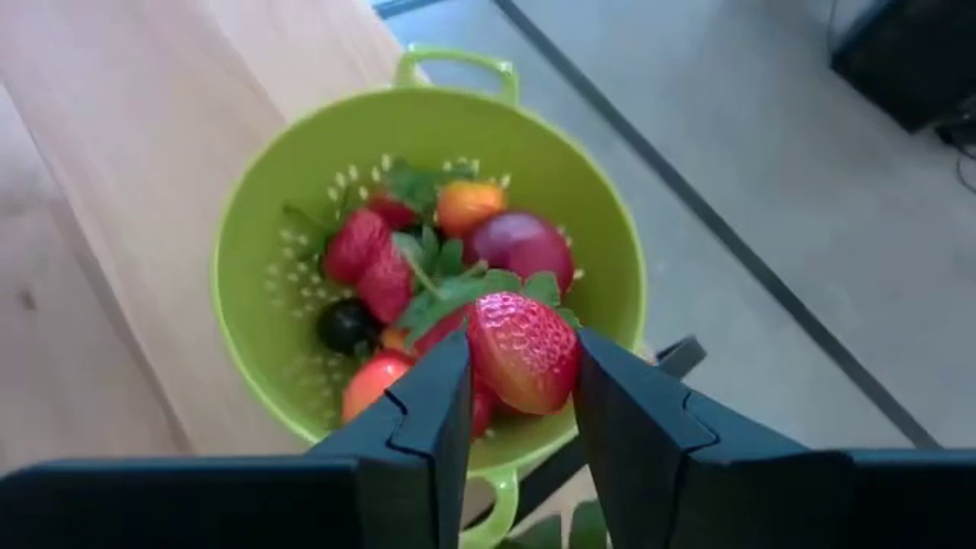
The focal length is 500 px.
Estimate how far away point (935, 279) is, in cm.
179.1
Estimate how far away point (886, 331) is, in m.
1.645
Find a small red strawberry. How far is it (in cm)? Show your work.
Location: (385, 205)
Edges: (374, 195), (409, 225)
Apparent span = sqrt((409 - 374)^2 + (225 - 195)^2) = 46 px
Real span: about 1.9 cm
Depth = focal length * real span / apparent span = 500 * 1.9 / 46 = 20.7 cm
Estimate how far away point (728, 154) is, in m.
1.849
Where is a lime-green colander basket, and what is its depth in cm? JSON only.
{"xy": [418, 122], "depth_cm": 21.3}
